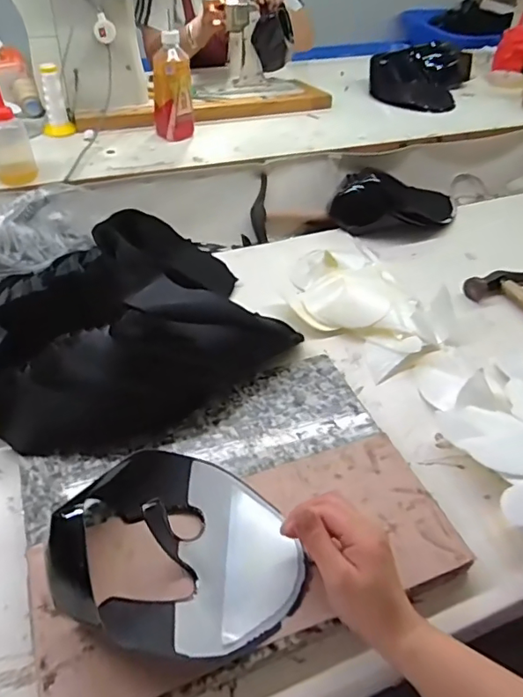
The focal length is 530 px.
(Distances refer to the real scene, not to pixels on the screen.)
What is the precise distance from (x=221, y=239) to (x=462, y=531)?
591 millimetres

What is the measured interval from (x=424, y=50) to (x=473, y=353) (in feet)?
2.84

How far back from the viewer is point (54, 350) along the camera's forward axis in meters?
0.55

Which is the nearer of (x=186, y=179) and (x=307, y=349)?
(x=307, y=349)

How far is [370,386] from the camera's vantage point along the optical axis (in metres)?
0.70

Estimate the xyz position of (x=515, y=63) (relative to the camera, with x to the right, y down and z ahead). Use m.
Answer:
(0.637, -0.715, 1.290)

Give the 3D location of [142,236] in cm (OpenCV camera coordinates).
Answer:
(-17.6, -16.6, 75.6)

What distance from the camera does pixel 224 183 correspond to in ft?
2.97

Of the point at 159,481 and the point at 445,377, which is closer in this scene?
the point at 159,481

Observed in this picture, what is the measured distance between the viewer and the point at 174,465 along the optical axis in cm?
53.0

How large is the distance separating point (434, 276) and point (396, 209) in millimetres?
145

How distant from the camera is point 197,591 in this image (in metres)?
0.47

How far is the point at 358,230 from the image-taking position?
928 mm

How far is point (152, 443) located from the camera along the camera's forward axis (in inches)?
22.78

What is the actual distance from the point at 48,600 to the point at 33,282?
0.34m

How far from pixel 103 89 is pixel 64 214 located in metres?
0.33

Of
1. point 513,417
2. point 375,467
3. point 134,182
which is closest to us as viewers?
point 375,467

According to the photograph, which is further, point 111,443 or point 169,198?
point 169,198

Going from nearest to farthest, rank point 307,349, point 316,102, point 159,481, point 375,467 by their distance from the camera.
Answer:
1. point 159,481
2. point 375,467
3. point 307,349
4. point 316,102

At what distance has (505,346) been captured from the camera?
29.83 inches

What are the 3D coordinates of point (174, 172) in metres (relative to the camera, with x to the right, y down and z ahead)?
(-0.150, -0.306, 0.878)

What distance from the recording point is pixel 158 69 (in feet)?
2.88
